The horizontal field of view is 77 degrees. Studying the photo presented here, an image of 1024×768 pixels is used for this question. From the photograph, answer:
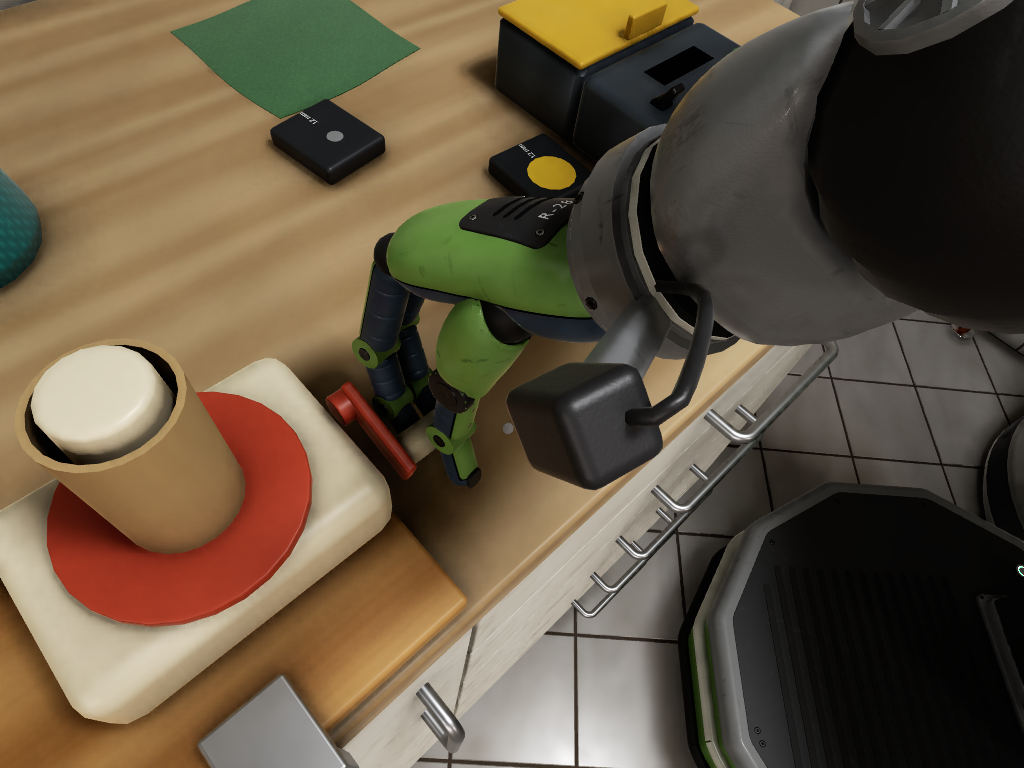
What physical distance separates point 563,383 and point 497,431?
10.05 inches

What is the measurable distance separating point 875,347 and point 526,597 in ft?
4.657

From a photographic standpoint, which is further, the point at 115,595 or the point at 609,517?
the point at 609,517

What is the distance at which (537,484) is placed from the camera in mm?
352

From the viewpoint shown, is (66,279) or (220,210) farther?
(220,210)

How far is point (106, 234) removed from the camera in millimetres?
416

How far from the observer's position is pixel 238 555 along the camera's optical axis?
0.251 meters

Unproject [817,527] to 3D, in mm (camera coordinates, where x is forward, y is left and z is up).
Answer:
(1012, -479, -225)

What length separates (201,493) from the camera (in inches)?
8.96

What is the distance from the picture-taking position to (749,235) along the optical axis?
0.466 ft

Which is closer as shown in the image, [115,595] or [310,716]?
[115,595]

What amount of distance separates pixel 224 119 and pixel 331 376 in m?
0.250

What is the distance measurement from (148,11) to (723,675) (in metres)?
0.997

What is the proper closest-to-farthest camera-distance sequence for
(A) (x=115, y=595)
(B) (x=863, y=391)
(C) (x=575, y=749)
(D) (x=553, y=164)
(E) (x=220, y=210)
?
(A) (x=115, y=595) → (E) (x=220, y=210) → (D) (x=553, y=164) → (C) (x=575, y=749) → (B) (x=863, y=391)

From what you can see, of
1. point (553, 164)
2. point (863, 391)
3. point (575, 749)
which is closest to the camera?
point (553, 164)

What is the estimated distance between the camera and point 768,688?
2.880ft

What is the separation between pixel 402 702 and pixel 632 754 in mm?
828

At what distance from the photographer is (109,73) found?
1.645 ft

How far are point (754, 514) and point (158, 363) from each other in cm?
127.0

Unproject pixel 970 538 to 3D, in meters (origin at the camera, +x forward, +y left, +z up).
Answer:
(1.028, -0.731, -0.246)

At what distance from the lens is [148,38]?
1.738 ft

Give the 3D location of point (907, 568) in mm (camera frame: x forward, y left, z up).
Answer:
(990, -607, -283)

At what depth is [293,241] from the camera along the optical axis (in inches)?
16.86
